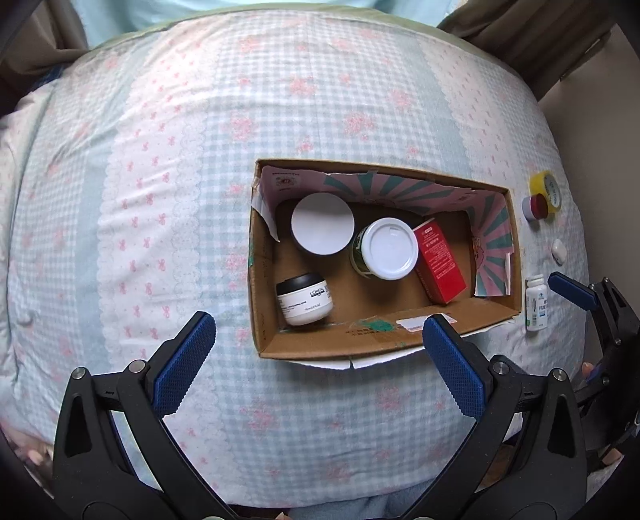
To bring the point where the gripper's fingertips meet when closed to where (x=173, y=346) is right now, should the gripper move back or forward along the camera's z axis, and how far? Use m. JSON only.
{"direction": "back", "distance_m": 0.049}

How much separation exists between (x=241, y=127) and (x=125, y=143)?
0.207m

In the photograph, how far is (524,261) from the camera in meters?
0.361

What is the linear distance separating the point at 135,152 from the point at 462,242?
53.0cm

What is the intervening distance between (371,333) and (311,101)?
331 mm

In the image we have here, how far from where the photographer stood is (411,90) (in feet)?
1.192

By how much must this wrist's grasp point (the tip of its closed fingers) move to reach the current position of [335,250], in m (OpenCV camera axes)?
(0.017, -0.031, 0.131)

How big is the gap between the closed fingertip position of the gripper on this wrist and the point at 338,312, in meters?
0.176

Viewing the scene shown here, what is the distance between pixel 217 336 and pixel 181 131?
0.295 m

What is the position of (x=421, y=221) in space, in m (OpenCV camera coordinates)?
(0.143, -0.036, 0.328)

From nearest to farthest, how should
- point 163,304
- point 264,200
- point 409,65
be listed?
point 264,200, point 163,304, point 409,65

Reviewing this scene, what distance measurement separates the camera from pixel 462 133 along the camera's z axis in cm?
36.9

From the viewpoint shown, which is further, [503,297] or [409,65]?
[409,65]

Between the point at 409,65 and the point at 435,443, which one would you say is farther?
the point at 409,65

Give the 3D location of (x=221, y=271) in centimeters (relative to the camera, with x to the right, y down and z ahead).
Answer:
(-12.0, 3.0, 28.4)

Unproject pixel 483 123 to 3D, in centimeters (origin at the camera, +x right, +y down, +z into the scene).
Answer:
(34.3, -25.9, 38.6)

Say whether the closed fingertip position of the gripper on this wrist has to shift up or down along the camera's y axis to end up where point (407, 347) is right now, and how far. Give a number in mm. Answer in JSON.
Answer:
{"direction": "down", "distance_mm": 61}

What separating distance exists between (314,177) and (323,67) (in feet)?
0.871

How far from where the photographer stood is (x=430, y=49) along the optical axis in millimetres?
396

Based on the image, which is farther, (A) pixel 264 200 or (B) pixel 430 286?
(B) pixel 430 286

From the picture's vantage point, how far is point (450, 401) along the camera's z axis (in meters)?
0.300

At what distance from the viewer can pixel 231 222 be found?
0.292 meters

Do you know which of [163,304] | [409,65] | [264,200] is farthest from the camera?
[409,65]

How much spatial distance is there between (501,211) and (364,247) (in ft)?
0.679

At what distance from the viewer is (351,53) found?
13.99 inches

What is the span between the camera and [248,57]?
327mm

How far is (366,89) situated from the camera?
1.142 feet
